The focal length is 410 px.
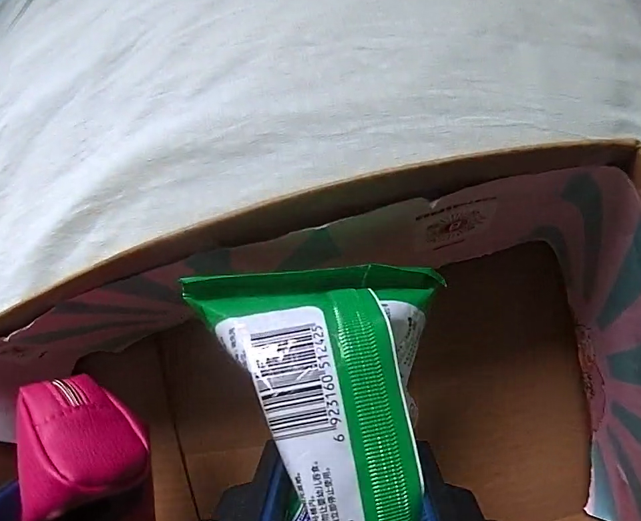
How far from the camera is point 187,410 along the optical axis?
0.635 ft

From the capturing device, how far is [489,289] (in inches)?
6.51

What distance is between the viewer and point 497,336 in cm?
15.9

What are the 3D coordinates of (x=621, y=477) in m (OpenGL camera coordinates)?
(0.118, -0.078, -0.111)

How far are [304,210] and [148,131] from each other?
0.180 meters

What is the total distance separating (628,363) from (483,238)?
2.79 inches

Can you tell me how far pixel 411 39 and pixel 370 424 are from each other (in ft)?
0.674

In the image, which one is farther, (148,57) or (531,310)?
(148,57)

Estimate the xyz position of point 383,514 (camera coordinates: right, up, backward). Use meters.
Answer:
(0.014, -0.056, -0.078)

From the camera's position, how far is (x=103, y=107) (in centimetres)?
25.6

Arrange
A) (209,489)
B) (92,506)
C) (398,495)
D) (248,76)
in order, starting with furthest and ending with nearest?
(248,76) → (209,489) → (92,506) → (398,495)

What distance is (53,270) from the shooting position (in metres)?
0.238

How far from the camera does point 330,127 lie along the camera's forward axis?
0.203m

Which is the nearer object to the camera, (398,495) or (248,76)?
(398,495)

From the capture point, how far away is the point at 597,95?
0.565 ft

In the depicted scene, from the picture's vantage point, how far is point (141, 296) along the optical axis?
0.142 meters

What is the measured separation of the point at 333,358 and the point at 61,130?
304 mm
